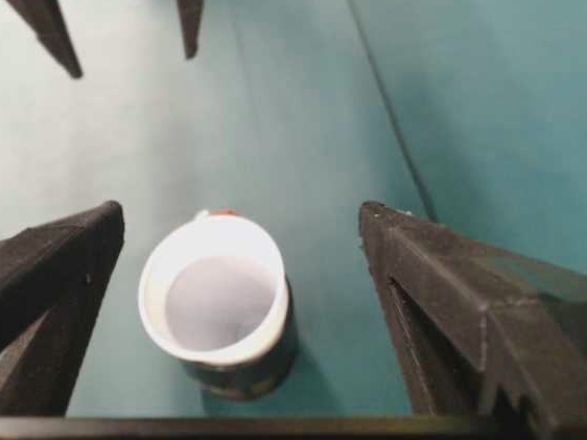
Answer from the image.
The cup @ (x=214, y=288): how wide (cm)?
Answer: 7.1 centimetres
